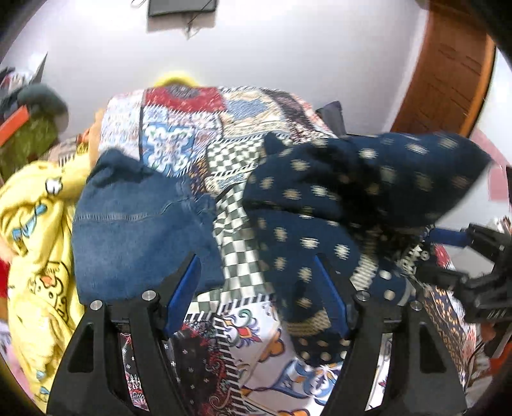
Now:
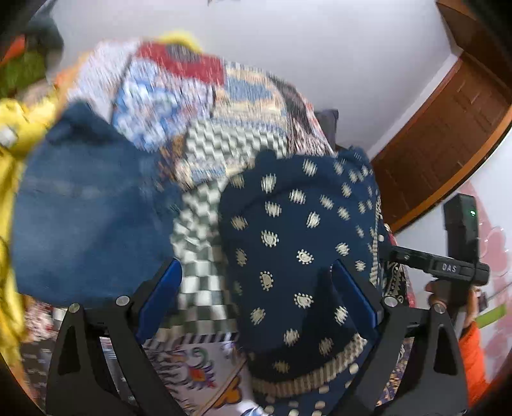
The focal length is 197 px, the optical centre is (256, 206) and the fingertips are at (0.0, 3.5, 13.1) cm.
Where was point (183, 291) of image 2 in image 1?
[226, 265]
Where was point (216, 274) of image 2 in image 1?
[250, 249]
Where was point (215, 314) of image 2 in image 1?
[254, 280]
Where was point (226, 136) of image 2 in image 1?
[238, 149]
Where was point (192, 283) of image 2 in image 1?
[232, 259]
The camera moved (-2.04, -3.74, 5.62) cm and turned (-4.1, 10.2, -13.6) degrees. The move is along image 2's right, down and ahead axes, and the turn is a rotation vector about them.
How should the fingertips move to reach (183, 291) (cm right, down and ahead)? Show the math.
Match in image 1: (226, 265)
Lens distortion: too large to triangulate
Depth by eye ≈ 15.0 cm
Right of the camera ≈ -6.3 cm
Down from the camera ≈ 7.3 cm
Offset = (right, down, depth) - fingertips = (-6.3, 7.3, 15.0) - (0.0, 3.5, 13.1) = (-6.3, 3.8, 1.9) cm
Would the fingertips close on that exact spot? no
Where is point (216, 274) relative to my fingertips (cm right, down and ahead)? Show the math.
Match in image 1: (250, 249)
Lens distortion: too large to triangulate
Depth by eye ≈ 17.6 cm
Right of the camera ≈ -3.8 cm
Down from the camera ≈ 6.4 cm
Offset = (right, down, depth) - fingertips = (-3.8, 6.4, 17.6) - (0.0, 3.5, 13.1) = (-3.8, 2.9, 4.5) cm
Would the fingertips close on that exact spot? no
